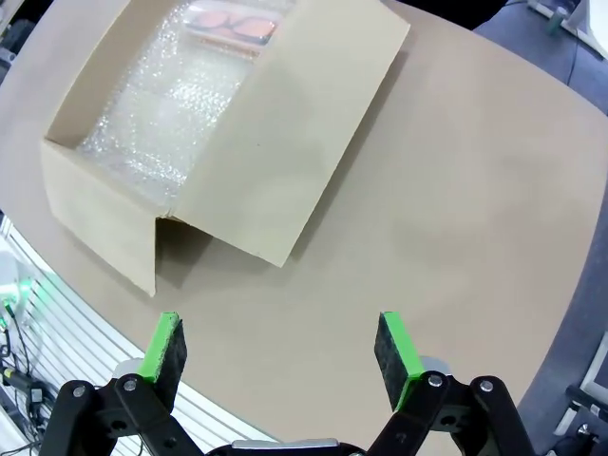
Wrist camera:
Range to point (255,192)? 0.34 m
Distance of point (479,260) from the lens? 0.36 m
Along the viewing direction, how far away is point (560,333)? 1.04 m
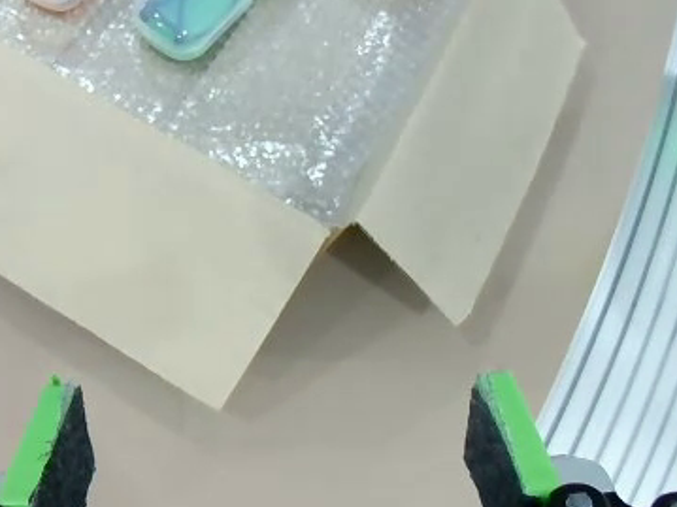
Range to point (627,264)? 0.67 m
Distance of point (148,157) from the lens? 0.34 m
Along the viewing direction, how far away is point (246,306)? 0.36 m
